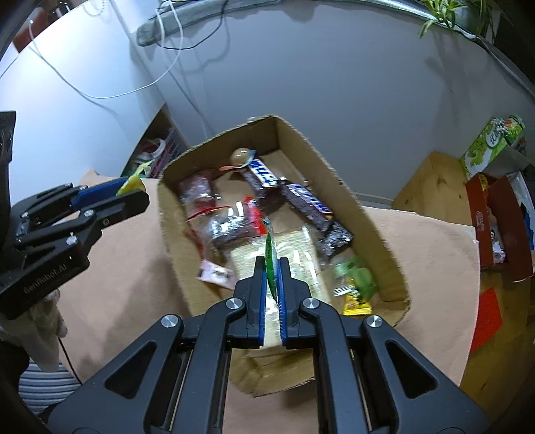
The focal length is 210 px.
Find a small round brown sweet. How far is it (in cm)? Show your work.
Pixel: (240, 156)
Opposite edges: (235, 166), (244, 147)
Apparent span = √((244 − 235)² + (166 − 147)²) = 21 px
True span ≈ 2.6 cm
Depth = focal length × true span / apparent span = 210 × 2.6 / 21 = 26.0 cm
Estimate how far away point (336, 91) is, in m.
0.465
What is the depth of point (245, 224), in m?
0.215
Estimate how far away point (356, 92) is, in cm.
44.8
